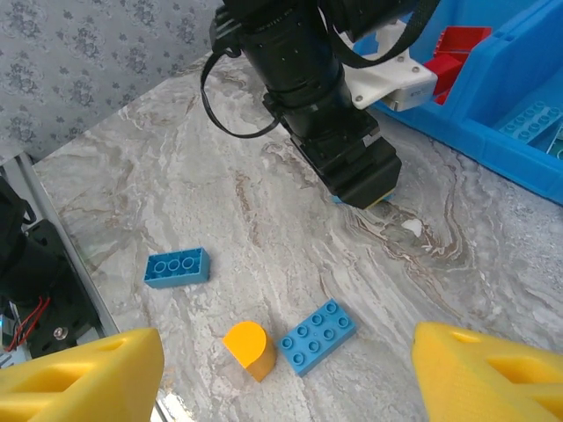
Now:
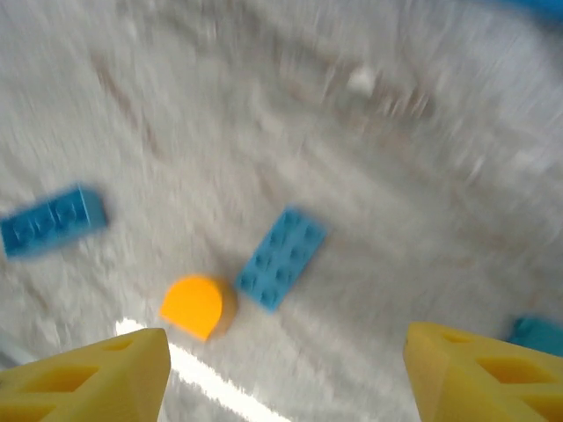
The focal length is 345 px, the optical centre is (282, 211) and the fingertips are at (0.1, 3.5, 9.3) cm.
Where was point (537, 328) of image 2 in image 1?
out of view
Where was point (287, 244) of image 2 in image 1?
[323, 325]
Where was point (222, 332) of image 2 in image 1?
[258, 378]
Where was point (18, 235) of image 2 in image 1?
[155, 268]
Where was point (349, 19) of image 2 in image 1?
[413, 184]
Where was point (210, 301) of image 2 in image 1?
[258, 338]
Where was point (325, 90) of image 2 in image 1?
[383, 228]
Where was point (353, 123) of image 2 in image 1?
[398, 255]
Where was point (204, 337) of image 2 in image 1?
[244, 366]
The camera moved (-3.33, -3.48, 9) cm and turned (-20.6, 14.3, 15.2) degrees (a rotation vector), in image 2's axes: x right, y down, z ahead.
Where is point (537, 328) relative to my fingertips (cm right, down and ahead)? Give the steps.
In image 1: out of view, so can't triangulate
Estimated depth ≈ 20.1 cm
Right of the camera ≈ 15.1 cm
Down from the camera ≈ 6.9 cm
From the fingertips = (right, down, depth) - fingertips = (15.1, 6.9, 20.1) - (0.1, 3.5, 9.3) = (15.0, 3.4, 10.8) cm
Between the fingers? no
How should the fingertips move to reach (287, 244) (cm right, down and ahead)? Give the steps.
In image 1: (323, 325)
Lens distortion: small
With the camera's turn undone = (323, 325) rotated by (20.6, -14.3, -15.2) degrees = (248, 195)
Shift in y = 195 - 244 = -49 px
Pixels from centre = 195 - 211 = -16 px
Depth = (focal length × move down - pixels from centre × move ahead) / shift = (345 × (-3.48) - (-16) × 9) / (-49) = (-1200.6 - (-144)) / (-49) = -1056.6 / (-49) = 21.6 cm
Right of the camera = (x - centre x) × depth / focal length = (287 - 282) × 21.6 / 345 = 0.3 cm
Down from the camera = (y - centre y) × depth / focal length = (244 - 211) × 21.6 / 345 = 2.1 cm
From the fingertips = (right, down, depth) - fingertips = (0.3, 2.1, 21.6) - (0.1, 3.5, 9.3) = (0.2, -1.4, 12.3) cm
Between the fingers? no
